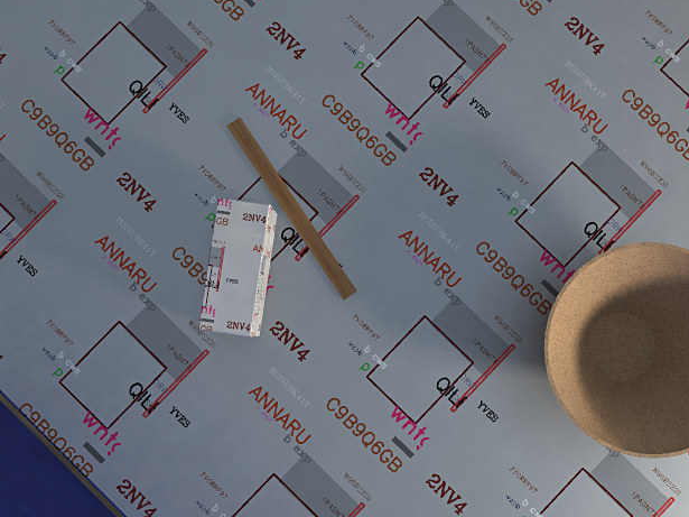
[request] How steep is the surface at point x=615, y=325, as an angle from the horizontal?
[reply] 0 deg
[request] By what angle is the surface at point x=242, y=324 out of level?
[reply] 0 deg
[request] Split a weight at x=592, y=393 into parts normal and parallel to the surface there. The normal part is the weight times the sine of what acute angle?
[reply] 32 deg
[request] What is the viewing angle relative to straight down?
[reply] 4 deg
